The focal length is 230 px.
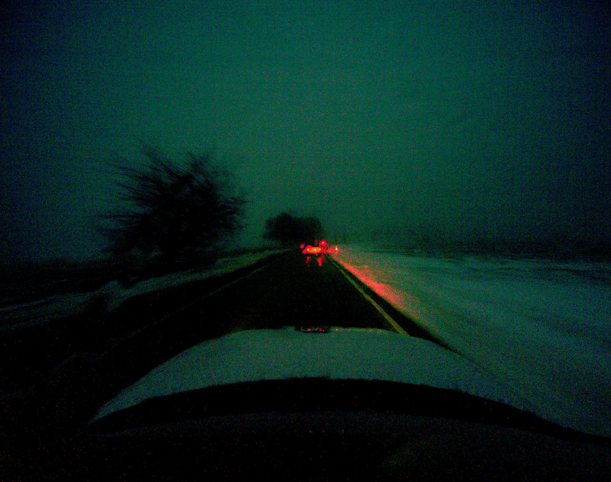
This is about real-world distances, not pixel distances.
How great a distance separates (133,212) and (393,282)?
12869 mm

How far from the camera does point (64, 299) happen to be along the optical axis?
6.22 metres

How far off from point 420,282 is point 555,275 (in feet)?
21.7

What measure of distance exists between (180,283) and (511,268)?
15.4m

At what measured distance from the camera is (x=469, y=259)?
1666 cm

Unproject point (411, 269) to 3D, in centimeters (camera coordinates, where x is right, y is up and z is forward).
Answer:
(499, -147, 1119)

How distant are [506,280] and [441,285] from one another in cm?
324

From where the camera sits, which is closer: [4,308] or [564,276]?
[4,308]

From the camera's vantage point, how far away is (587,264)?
43.0 feet

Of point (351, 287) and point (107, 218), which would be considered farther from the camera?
point (107, 218)

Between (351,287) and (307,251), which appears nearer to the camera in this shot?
(351,287)

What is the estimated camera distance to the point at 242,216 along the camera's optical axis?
16.1m

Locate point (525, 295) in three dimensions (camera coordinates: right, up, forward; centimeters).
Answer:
(608, -155, 645)

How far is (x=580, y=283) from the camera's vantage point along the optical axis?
7923 millimetres

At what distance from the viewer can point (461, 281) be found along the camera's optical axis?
27.3ft

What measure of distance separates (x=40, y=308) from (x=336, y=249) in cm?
2083

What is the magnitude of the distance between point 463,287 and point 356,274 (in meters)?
3.99

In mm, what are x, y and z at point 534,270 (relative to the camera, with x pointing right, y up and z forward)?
(10751, -1455, 10955)

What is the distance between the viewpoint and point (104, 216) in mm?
11030

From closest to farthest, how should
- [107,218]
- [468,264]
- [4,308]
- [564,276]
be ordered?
[4,308], [564,276], [107,218], [468,264]

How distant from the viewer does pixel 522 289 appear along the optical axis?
7163 millimetres

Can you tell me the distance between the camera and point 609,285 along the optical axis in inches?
293

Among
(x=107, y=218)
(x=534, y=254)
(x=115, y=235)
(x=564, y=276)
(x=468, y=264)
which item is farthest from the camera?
(x=534, y=254)
